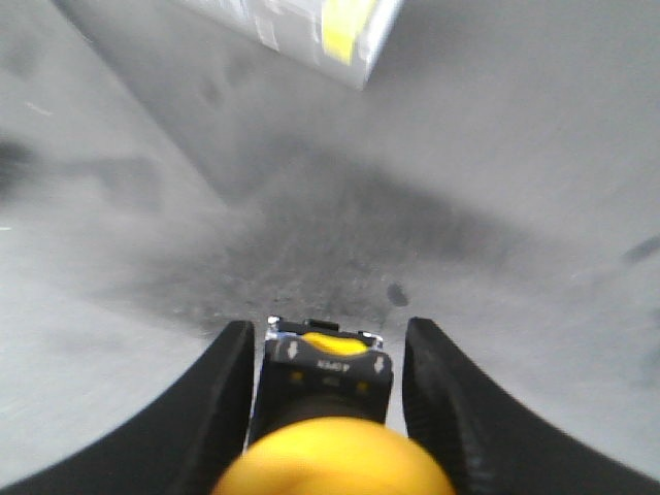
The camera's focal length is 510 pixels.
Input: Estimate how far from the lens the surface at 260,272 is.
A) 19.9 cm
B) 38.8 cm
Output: A
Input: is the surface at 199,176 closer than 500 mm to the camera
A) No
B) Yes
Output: B
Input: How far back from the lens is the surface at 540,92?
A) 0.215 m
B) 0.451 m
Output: A
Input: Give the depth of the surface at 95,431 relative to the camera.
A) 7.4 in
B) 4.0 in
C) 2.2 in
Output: A
